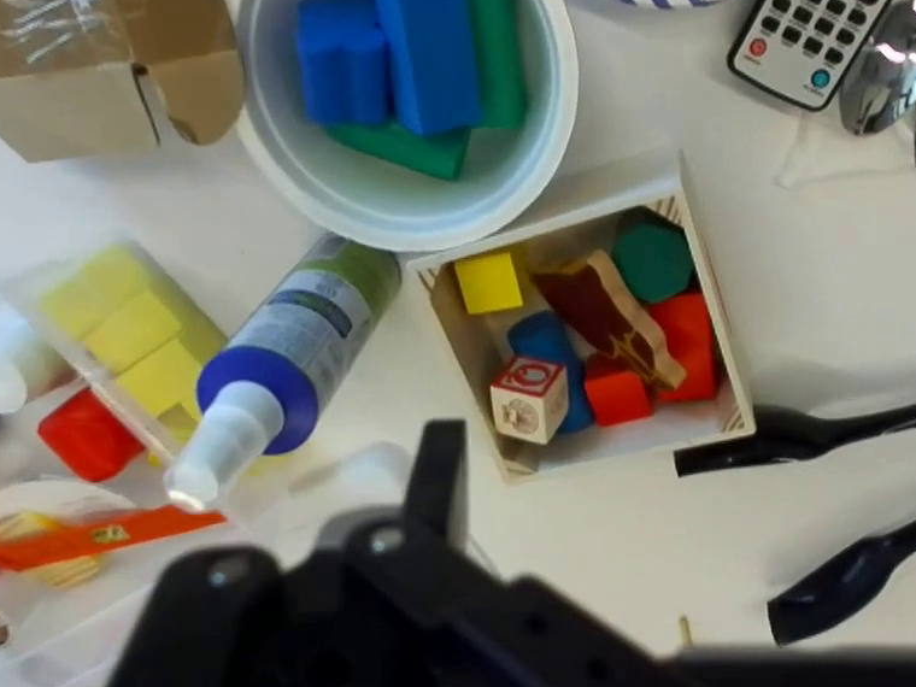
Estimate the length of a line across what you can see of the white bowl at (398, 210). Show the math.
True span: about 14.2 cm
Edges: (248, 83), (577, 83)
Span in pixels = 577 - 248 = 329 px
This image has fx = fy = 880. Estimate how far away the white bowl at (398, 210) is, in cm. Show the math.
Distance from the camera = focal length * true span / span in pixels = 880 * 14.2 / 329 = 38.0 cm
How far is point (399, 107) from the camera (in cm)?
37.0
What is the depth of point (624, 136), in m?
0.429
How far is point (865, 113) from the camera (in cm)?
39.8
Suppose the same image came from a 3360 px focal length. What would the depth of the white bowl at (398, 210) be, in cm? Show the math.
Distance from the camera = focal length * true span / span in pixels = 3360 * 14.2 / 329 = 145.0 cm
